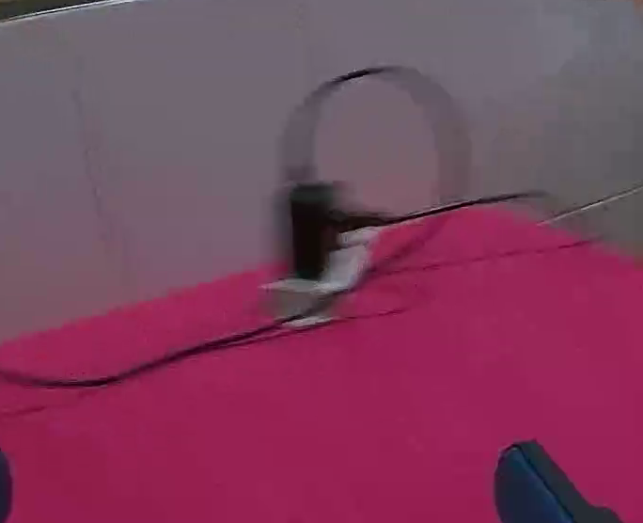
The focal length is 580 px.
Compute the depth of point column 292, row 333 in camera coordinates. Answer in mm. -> Estimated at 420 mm.
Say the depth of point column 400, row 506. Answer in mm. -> 270 mm.
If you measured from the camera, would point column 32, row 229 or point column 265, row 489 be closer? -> Point column 265, row 489 is in front.
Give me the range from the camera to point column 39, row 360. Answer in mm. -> Its depth is about 394 mm.
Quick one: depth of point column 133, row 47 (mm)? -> Estimated at 405 mm.
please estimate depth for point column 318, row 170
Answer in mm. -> Its depth is about 523 mm.
